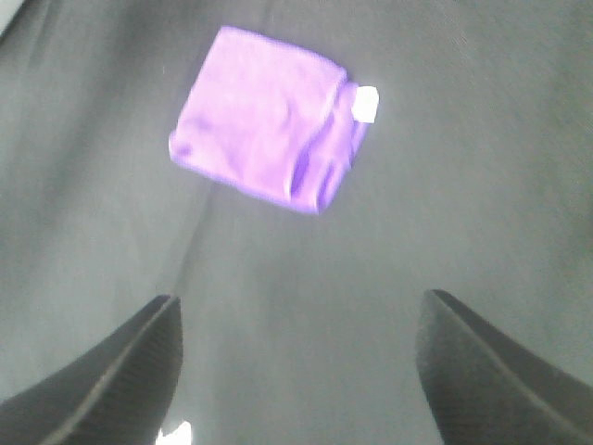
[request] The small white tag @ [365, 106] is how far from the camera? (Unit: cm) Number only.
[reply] 42.9
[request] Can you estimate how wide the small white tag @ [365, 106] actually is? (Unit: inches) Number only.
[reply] 0.9
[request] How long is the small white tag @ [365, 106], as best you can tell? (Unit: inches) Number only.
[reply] 1.3
